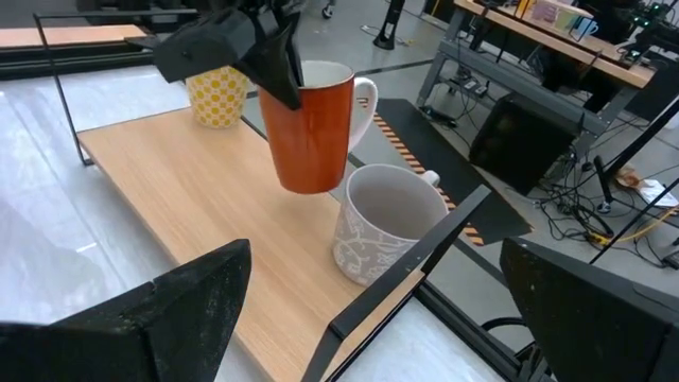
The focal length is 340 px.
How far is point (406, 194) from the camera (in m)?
0.371
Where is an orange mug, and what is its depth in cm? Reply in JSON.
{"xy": [314, 133], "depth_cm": 30.0}
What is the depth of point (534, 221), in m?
2.040
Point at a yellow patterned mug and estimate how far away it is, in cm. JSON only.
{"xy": [218, 88], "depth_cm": 42.8}
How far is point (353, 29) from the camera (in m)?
3.803
